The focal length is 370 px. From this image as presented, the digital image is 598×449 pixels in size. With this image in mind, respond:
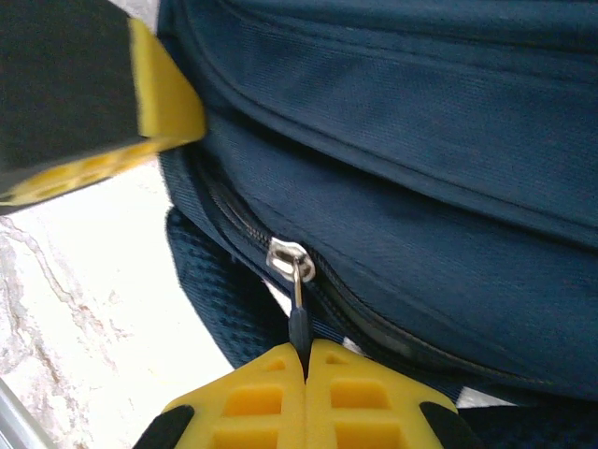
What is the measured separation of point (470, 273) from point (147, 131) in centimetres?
8.6

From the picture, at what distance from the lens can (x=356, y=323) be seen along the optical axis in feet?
0.315

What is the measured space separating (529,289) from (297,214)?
5.4cm

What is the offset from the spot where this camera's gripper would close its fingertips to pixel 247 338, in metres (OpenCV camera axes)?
(-0.016, -0.003, 0.011)

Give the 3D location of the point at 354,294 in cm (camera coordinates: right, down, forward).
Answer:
(1.4, 1.8, 9.3)

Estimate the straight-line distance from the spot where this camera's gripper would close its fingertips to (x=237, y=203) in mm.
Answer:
48

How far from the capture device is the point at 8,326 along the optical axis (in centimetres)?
23.0

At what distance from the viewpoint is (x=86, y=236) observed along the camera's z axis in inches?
8.45

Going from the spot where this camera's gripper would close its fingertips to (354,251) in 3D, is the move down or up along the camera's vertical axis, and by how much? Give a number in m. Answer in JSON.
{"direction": "up", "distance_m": 0.029}

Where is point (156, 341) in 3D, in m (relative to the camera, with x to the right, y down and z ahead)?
(-0.075, 0.061, 0.189)

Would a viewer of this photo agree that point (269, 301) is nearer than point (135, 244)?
Yes

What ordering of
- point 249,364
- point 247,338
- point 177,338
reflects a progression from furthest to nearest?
point 177,338 → point 247,338 → point 249,364

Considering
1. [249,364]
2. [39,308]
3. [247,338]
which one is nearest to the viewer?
[249,364]

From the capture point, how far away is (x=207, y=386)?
0.071 meters

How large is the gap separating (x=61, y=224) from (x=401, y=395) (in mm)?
231

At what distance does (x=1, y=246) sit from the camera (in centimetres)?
24.1

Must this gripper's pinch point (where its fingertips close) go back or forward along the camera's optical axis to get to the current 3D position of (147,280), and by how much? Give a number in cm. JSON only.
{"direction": "forward", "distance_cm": 10.2}

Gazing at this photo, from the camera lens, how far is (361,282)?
9.0 centimetres

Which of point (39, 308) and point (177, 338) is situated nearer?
point (177, 338)

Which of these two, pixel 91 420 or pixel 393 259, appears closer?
pixel 393 259

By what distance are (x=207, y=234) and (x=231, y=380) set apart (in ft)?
0.164

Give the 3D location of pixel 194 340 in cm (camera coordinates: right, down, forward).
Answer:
(-5.3, 5.8, 18.2)

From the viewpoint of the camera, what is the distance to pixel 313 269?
0.313 ft

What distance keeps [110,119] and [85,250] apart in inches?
6.07

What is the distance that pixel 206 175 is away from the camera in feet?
0.375

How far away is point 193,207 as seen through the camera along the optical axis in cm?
10.9

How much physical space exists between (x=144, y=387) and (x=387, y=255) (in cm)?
16.5
